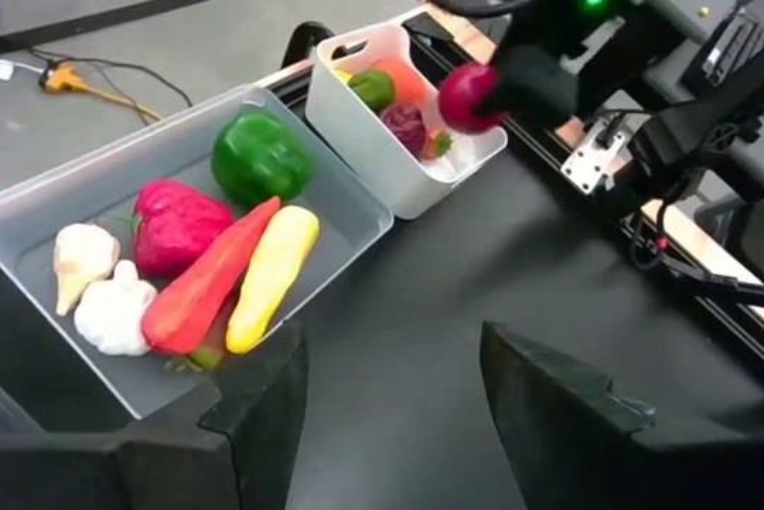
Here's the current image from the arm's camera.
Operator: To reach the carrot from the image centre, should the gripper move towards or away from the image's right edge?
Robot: away from
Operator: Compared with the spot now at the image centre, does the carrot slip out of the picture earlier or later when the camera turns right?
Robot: earlier
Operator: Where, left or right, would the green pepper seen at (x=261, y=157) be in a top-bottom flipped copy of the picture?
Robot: left
